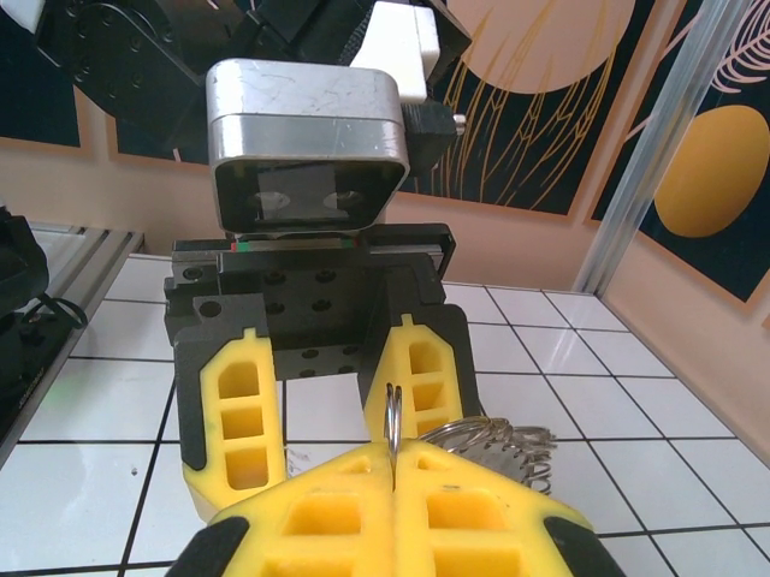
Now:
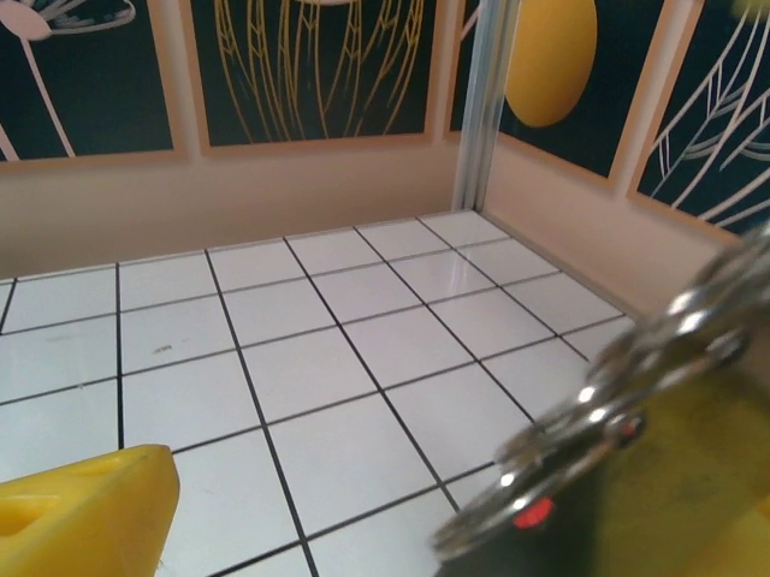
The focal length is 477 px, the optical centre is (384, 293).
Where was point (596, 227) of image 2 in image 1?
[721, 345]
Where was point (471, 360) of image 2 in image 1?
[580, 437]
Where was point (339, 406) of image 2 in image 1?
hidden
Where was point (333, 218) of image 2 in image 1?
[465, 271]
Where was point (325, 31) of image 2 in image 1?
[506, 114]
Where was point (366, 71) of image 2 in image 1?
[531, 153]
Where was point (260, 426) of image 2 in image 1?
hidden
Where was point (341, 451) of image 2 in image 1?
hidden
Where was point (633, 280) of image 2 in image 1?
[751, 406]
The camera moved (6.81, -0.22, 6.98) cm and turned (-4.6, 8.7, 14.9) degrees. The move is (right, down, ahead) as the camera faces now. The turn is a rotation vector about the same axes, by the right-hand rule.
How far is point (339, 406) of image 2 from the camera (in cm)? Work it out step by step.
In image 1: hidden, so can't triangulate
Estimated depth: about 38.8 cm
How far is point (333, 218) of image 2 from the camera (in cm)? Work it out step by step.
In image 1: (465, 271)
Lens distortion: small
Without the rotation = (465, 271) rotated by (4.6, -8.7, -14.9) degrees = (380, 223)
Parallax in x = 380 - 333 = 47 px
Pixels from centre = 380 - 384 = -4 px
Depth = (focal length * move right - pixels from centre * move ahead) / parallax = (477 * 6.81 - (-4) * 6.98) / 47 = (3248.37 - (-27.92)) / 47 = 3276.29 / 47 = 69.7 cm
